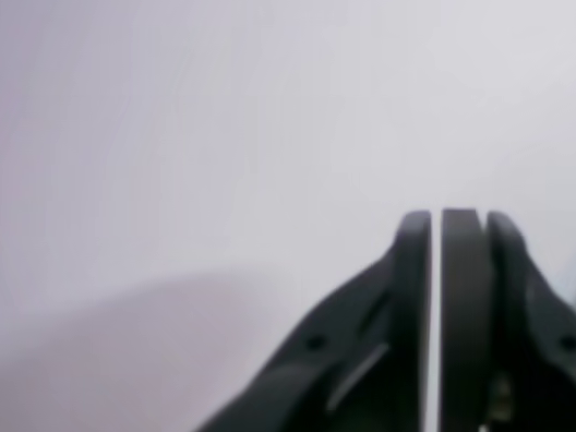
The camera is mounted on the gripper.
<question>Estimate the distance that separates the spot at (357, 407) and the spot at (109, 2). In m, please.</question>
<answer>about 0.127 m</answer>
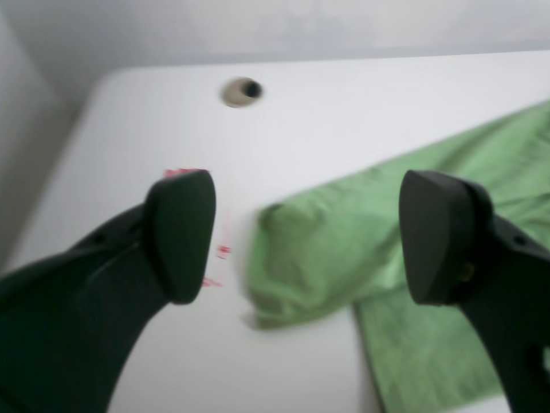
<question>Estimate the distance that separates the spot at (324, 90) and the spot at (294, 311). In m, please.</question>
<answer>about 0.335 m</answer>
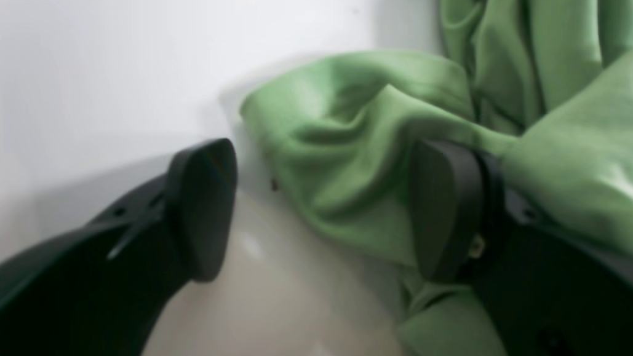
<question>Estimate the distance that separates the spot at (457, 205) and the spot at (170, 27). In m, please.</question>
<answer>about 0.114 m</answer>
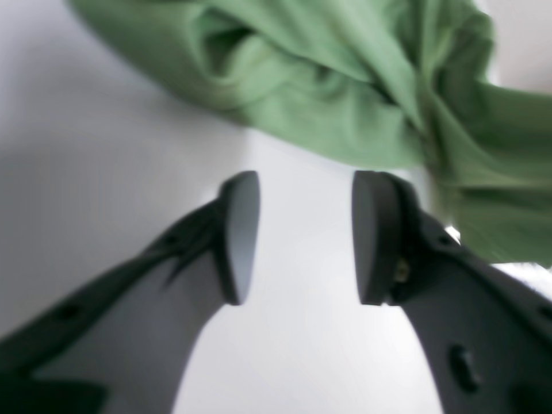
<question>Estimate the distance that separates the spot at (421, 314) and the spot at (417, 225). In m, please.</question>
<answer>about 0.025 m</answer>
